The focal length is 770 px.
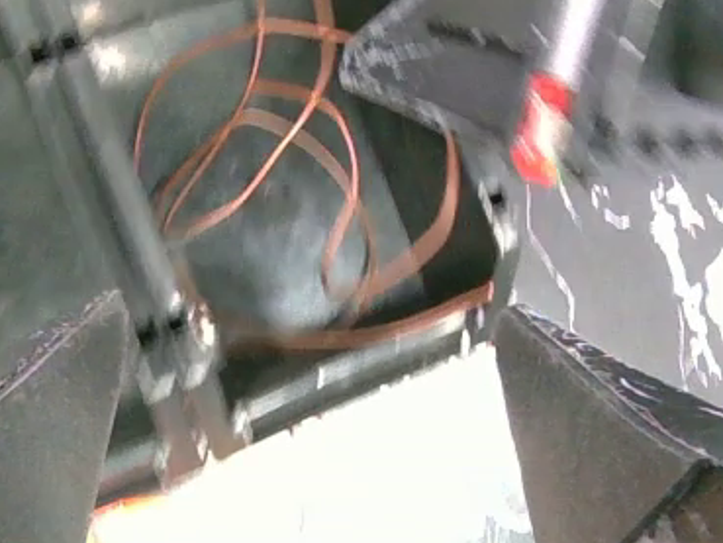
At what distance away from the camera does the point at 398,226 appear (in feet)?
1.062

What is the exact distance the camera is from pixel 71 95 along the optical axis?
21.9 centimetres

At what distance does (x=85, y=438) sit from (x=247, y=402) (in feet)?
0.446

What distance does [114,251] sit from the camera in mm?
229

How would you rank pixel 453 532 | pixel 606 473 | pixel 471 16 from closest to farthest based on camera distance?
1. pixel 606 473
2. pixel 471 16
3. pixel 453 532

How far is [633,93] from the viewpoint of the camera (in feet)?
0.482

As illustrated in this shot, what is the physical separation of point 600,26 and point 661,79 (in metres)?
0.018

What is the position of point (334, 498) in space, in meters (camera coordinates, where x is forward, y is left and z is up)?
(0.318, 0.012, -0.093)

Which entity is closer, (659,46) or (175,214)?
(659,46)

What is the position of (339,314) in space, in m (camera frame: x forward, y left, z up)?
(0.316, 0.009, -0.017)

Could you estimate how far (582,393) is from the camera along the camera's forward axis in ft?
0.358

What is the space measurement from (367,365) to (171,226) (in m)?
0.095

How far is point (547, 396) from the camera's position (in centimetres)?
12.5

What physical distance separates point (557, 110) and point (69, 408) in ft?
0.350

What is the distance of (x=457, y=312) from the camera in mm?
283

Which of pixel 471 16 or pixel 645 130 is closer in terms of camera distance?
pixel 645 130

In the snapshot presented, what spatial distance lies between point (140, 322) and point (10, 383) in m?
0.134

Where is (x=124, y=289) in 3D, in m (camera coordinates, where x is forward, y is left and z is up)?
(0.229, 0.072, -0.005)

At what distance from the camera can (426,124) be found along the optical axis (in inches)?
11.35

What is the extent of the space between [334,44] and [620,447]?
9.92 inches

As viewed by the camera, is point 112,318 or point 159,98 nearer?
point 112,318

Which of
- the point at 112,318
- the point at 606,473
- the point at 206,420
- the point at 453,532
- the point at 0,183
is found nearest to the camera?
the point at 606,473

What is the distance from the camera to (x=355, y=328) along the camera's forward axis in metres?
0.318
